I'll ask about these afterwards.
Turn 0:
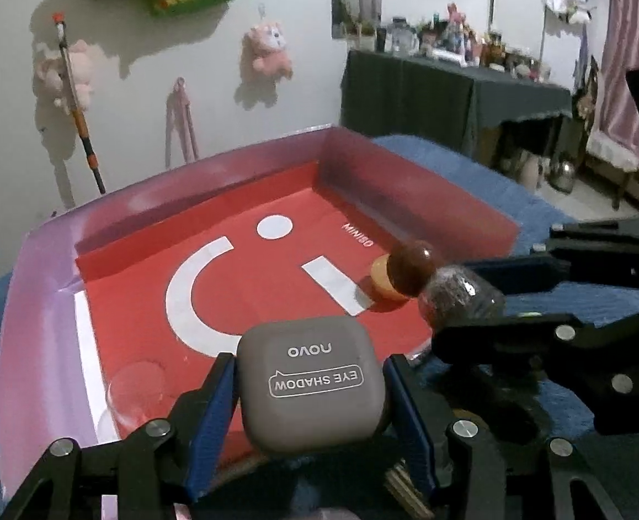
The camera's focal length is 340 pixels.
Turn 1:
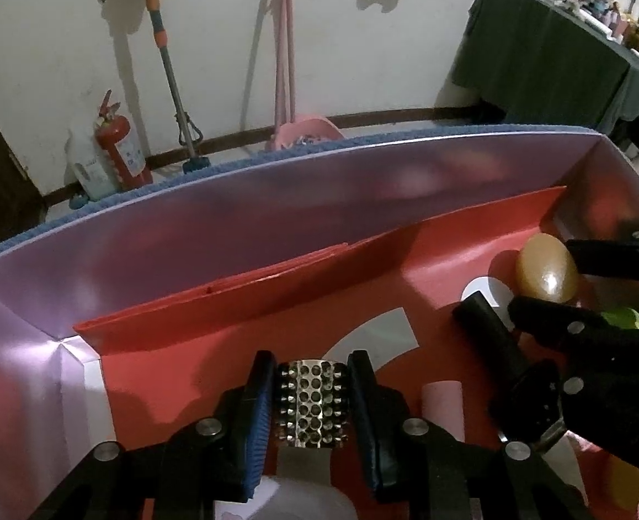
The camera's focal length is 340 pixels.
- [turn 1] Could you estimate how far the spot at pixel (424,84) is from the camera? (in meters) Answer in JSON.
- {"value_m": 1.271}
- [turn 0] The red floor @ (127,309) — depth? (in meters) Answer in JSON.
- {"value_m": 0.233}
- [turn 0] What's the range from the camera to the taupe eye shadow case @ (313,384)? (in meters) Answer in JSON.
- {"value_m": 0.100}
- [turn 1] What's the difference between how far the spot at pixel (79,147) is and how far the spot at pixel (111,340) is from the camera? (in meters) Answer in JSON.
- {"value_m": 0.804}
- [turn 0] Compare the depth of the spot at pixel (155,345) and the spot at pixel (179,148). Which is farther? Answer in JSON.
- {"value": "spot at pixel (179,148)"}
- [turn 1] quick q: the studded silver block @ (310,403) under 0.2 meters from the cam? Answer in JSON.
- {"value": true}
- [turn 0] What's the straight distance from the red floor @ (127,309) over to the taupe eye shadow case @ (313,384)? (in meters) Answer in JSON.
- {"value_m": 0.198}
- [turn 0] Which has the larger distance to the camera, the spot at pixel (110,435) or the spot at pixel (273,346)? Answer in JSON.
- {"value": "spot at pixel (110,435)"}
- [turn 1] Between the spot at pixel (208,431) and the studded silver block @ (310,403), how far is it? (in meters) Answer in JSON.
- {"value_m": 0.037}
